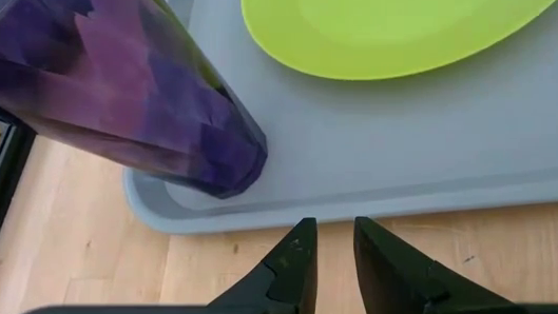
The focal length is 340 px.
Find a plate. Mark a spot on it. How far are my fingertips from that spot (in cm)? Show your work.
Where the fingertips would meet: at (336, 234), depth ≈ 11.0 cm
Plate: at (343, 30), depth ≈ 24.8 cm
Ahead = object depth − fingertip depth = 24.8 − 11.0 = 13.8 cm
Right of the fingertips ≈ 1.8 cm
Down from the fingertips ≈ -12.4 cm
Straight-line distance = √(ahead² + right² + down²) = √(13.8² + 1.8² + (-12.4)²) = 18.6 cm
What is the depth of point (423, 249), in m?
0.184
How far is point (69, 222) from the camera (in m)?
0.294
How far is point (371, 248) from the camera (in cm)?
8.3
